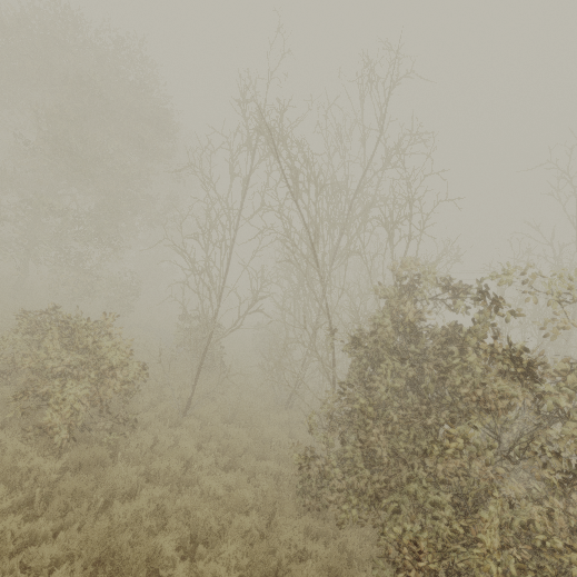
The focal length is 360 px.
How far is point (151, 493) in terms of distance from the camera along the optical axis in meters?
7.70

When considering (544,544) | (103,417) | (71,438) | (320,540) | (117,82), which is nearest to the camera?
(544,544)

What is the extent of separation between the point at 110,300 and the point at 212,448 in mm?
13329

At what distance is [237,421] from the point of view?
12.4m

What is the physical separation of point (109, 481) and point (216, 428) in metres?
3.51

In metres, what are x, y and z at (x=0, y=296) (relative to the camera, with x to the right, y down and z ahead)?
(-13.53, 0.36, 17.36)

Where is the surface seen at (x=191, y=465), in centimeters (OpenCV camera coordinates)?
(-234, 432, 890)

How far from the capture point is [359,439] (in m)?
6.84

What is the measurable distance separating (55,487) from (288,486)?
17.9ft

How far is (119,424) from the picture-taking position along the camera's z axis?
9.48 meters

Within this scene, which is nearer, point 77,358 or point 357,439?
point 357,439

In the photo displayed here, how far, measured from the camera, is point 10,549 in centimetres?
508

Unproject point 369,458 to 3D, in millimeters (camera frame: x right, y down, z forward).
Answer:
(1635, 3394, 7106)

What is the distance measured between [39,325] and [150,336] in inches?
391

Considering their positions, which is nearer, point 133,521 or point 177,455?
point 133,521

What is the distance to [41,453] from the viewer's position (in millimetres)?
6546

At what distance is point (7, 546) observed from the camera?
5.08 meters

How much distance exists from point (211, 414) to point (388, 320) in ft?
25.8

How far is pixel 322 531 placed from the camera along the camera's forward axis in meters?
8.01

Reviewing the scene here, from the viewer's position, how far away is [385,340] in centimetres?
786

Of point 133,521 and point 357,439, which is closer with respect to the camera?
point 133,521

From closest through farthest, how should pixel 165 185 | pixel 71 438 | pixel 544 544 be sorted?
pixel 544 544 < pixel 71 438 < pixel 165 185

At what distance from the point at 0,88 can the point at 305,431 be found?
21629 mm
